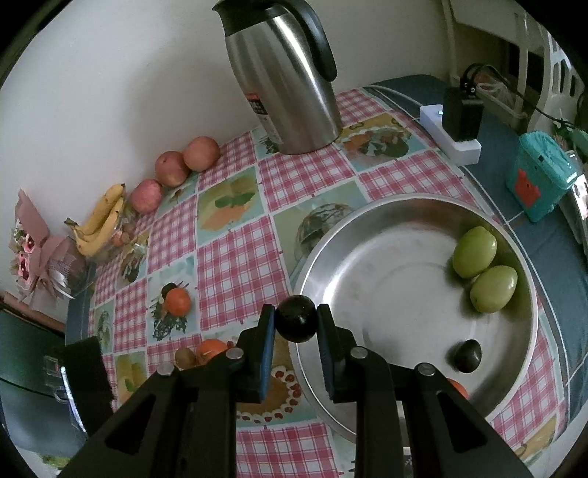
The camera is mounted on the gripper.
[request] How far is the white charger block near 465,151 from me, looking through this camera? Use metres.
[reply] The depth is 0.201m.
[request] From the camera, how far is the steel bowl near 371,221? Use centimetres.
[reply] 20.9cm or so.
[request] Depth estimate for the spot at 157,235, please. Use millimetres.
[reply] 369mm or so.
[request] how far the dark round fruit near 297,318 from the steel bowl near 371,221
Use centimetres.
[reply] Estimated: 13.9cm.
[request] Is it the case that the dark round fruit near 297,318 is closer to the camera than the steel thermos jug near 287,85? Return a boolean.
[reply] true
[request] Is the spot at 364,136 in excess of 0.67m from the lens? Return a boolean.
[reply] false
